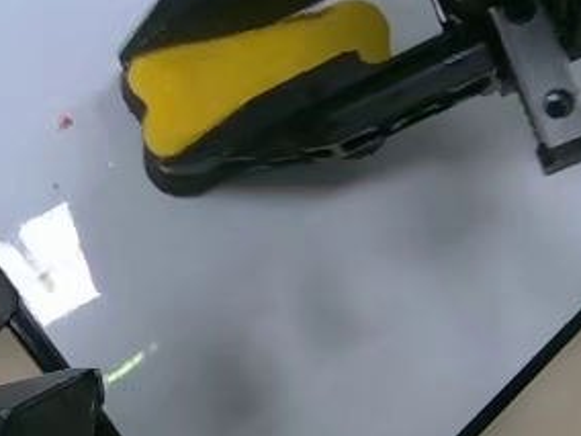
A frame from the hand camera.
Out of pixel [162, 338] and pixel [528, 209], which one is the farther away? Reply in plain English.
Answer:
Comparing how far pixel [162, 338] and pixel [528, 209] are from the camera, the farther is pixel [528, 209].
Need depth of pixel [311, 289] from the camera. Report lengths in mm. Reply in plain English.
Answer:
Looking through the camera, pixel [311, 289] is about 198 mm away.
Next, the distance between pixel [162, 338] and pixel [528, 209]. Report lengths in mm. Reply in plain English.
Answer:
The estimated distance from pixel [528, 209] to pixel [162, 338] is 112 mm.
